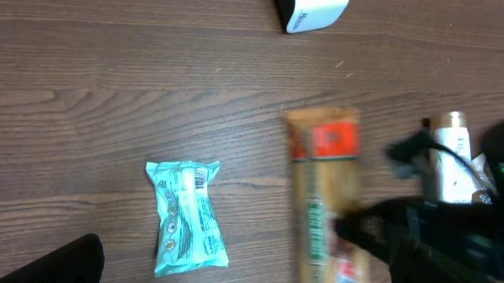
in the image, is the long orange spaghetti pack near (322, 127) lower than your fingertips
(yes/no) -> No.
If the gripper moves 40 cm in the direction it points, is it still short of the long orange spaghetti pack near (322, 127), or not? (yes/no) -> no
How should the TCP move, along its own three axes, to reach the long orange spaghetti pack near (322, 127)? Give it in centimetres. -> The hand-frame displacement from the fingertips to the long orange spaghetti pack near (322, 127) is 10.5 cm to the right, 5.6 cm down and 26.7 cm forward.
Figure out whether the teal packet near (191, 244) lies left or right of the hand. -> Left, judging by the image.
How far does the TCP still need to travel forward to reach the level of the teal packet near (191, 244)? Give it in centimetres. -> Estimated 15.8 cm.
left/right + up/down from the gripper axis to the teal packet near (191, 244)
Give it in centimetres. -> The in-plane displacement from the gripper axis to the teal packet near (191, 244) amounts to 5.6 cm to the left and 15.3 cm down.
